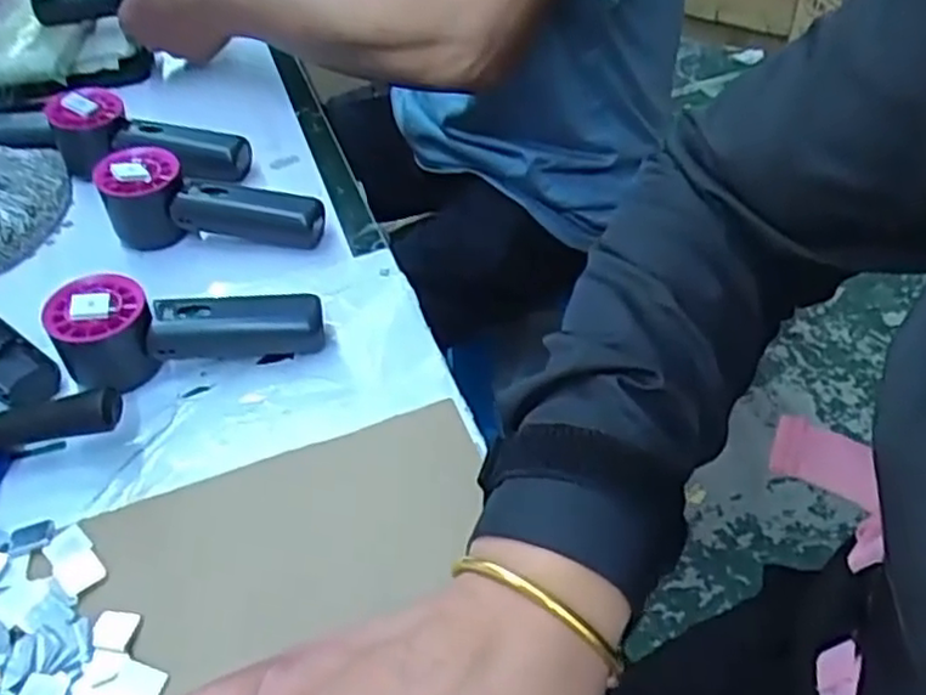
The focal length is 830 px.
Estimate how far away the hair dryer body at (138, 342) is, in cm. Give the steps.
Edges: (41, 315), (324, 344)
Real span: about 17.4 cm
Span in the image = sqrt((324 - 41)^2 + (344 - 315)^2) = 284 px
Distance from the camera = focal length * real span / span in the image = 830 * 17.4 / 284 = 50.9 cm
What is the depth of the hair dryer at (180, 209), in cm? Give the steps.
Edges: (104, 206), (322, 203)
Real span: about 15.6 cm
Span in the image = sqrt((322 - 104)^2 + (206 - 203)^2) = 218 px
Distance from the camera = focal length * real span / span in the image = 830 * 15.6 / 218 = 59.4 cm
